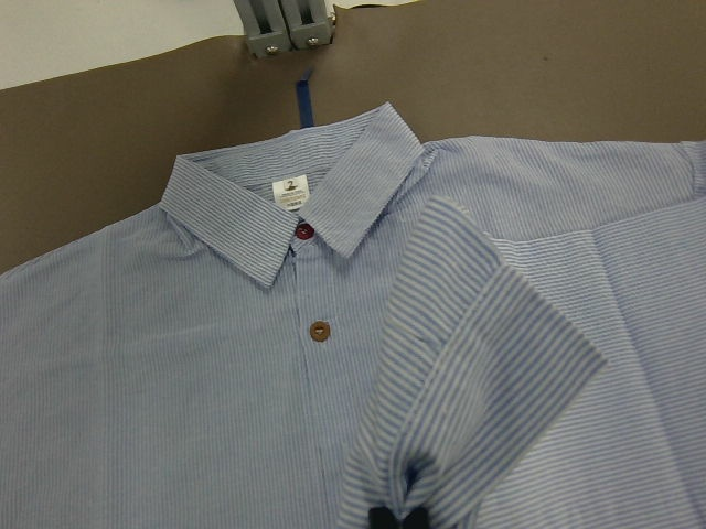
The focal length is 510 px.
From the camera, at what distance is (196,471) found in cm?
31.3

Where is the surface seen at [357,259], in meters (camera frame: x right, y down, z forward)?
(0.003, -0.002, 0.348)

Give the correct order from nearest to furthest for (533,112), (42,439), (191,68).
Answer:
1. (42,439)
2. (533,112)
3. (191,68)

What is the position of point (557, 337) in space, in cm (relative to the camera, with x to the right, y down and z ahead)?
(6.4, 2.3, 16.0)

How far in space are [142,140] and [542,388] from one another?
1.165 feet

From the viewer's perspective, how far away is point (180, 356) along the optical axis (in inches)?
13.28

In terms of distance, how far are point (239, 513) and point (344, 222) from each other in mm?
192

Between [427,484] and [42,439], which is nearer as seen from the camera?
[427,484]

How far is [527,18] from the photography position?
1.299 feet

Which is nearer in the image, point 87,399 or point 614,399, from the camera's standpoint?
point 614,399

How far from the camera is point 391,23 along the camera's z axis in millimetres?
408

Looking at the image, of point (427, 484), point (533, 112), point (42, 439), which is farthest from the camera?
point (533, 112)

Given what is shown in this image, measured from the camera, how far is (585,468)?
0.291m

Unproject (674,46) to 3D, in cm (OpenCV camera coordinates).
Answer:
(23.6, -15.9, 37.4)

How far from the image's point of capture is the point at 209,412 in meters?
0.324

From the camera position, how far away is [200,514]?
304 mm

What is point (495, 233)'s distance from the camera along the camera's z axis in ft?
1.127

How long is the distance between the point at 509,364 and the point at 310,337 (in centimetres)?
18.9

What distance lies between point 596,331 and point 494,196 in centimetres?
10.9

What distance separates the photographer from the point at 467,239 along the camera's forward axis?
0.555 ft

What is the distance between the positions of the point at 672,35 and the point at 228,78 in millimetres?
339

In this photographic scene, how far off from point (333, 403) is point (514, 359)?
0.587 ft

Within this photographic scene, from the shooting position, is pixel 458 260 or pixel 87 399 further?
pixel 87 399
